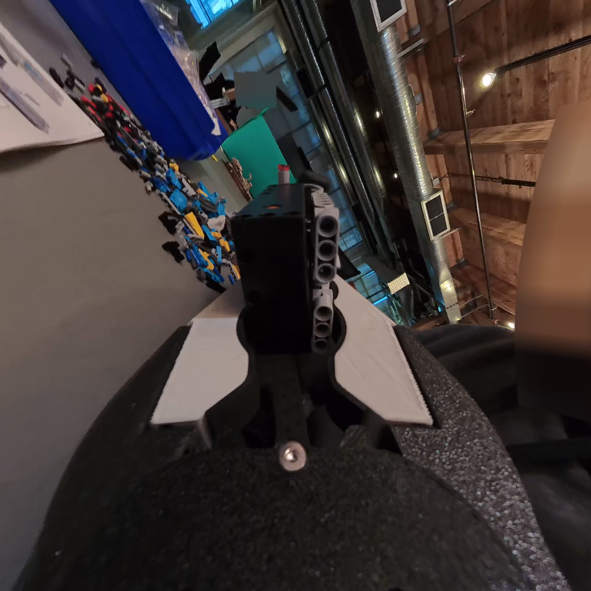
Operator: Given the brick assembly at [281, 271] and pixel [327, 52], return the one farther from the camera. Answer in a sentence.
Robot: Pixel [327, 52] is further.
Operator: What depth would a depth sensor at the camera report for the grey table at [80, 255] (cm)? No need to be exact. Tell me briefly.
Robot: Roughly 17 cm.
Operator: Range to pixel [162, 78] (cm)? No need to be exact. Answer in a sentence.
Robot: The camera is 37 cm from pixel [162, 78].
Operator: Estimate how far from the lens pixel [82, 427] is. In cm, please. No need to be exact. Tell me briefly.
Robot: 12 cm, roughly.
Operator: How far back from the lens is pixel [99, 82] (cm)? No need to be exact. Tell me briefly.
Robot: 33 cm from the camera.
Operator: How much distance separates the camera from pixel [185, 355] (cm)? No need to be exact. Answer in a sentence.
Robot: The camera is 8 cm from pixel [185, 355].
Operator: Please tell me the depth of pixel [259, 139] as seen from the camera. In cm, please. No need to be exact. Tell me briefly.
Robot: Estimated at 128 cm.
